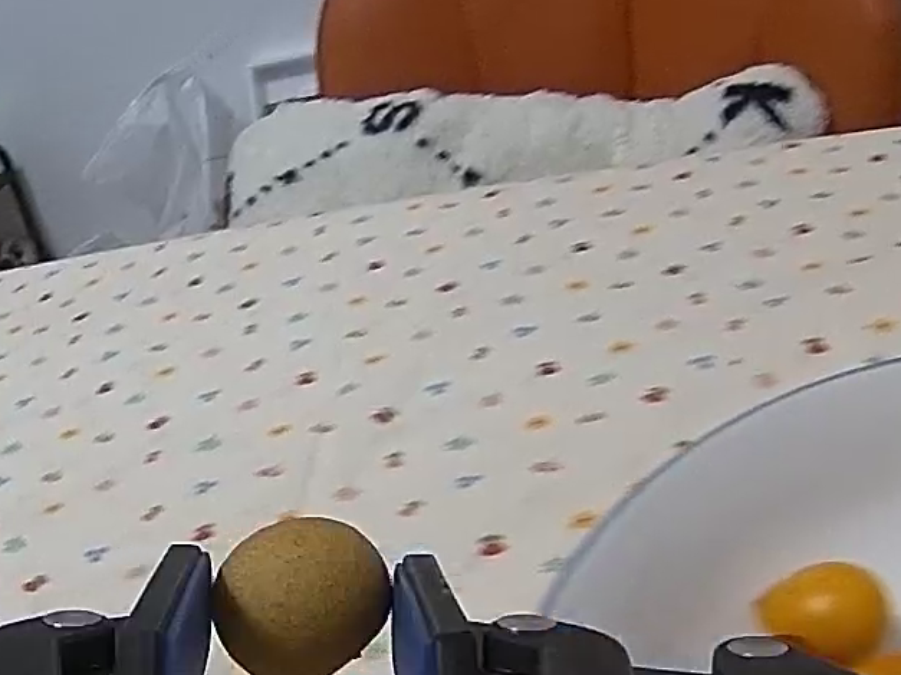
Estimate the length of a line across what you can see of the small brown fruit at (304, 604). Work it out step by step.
Real size ≈ 2.0 cm
Edge pixels: (252, 534), (348, 663)
Size in the image = √((348 - 252)² + (663 - 534)²) = 161 px
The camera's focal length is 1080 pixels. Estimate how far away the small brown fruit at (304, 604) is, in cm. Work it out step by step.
Distance from the camera = focal length · real size / size in the image = 1080 · 2.0 / 161 = 13.4 cm
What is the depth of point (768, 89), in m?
0.609
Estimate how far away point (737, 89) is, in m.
0.621
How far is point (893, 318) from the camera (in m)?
0.313
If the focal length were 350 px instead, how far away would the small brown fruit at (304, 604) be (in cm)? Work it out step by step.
Distance from the camera = focal length · real size / size in the image = 350 · 2.0 / 161 = 4.3 cm
